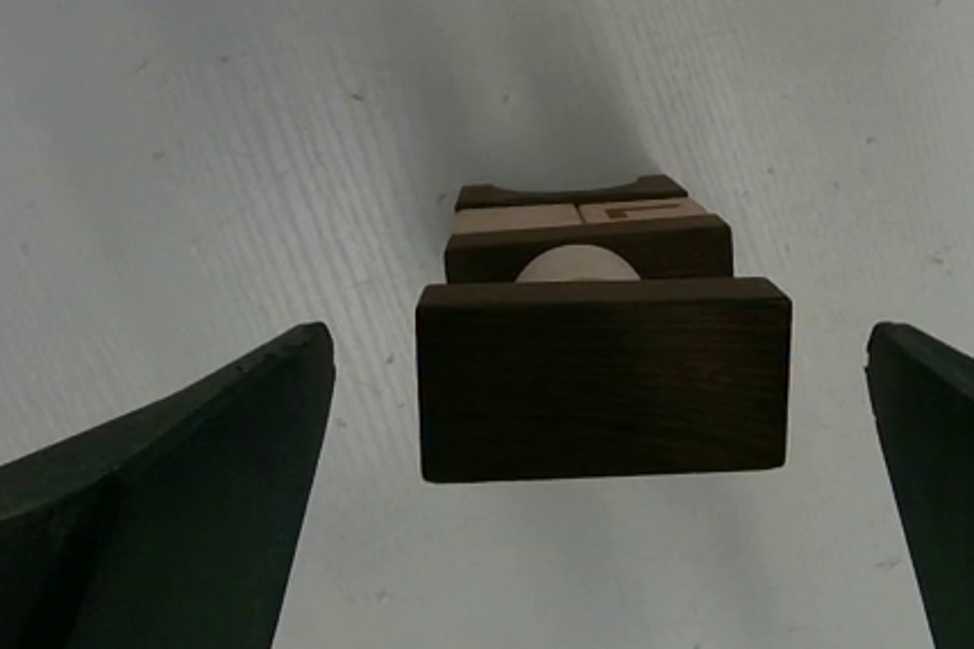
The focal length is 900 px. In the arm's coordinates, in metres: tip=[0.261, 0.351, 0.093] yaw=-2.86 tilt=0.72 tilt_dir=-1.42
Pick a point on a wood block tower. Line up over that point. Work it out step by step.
Wood block tower: pixel (602, 377)
Spot straight below the gripper: (606, 321)
Gap right in the picture: about -0.002 m
Gap up in the picture: about -0.005 m
Picture right, in the arm's axes = (cos(yaw), sin(yaw)) = (cos(-2.86), sin(-2.86)) = (-0.961, -0.278)
Picture up, in the arm's axes = (-sin(yaw), cos(yaw)) = (0.278, -0.961)
Move = gap right * picture right + gap up * picture up = -0.002 * (-0.961, -0.278) + (-0.005) * (0.278, -0.961) = (0.001, 0.005) m
Target = tip + move = (0.261, 0.351) + (0.001, 0.005) = (0.262, 0.356) m
Length of the move = sqrt(0.001^2 + 0.005^2) = 0.005 m
Lined up before moving (within 0.02 m)? 0.005 < 0.02, so yes
